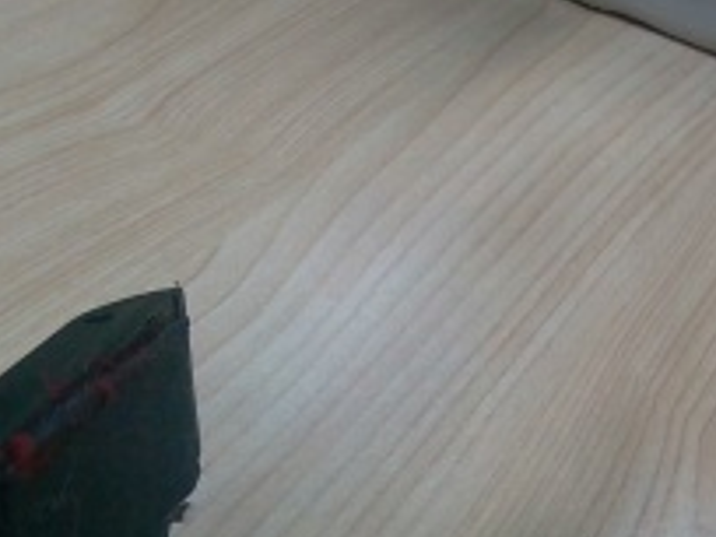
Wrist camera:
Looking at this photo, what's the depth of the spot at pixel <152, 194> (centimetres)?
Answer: 20.6 centimetres
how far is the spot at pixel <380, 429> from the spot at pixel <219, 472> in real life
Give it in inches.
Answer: 1.3 inches
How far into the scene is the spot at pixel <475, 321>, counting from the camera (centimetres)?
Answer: 18.3 centimetres
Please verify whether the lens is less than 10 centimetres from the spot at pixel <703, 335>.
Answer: Nope
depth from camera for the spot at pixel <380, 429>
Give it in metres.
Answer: 0.164 metres
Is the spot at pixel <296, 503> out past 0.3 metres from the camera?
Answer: Nope
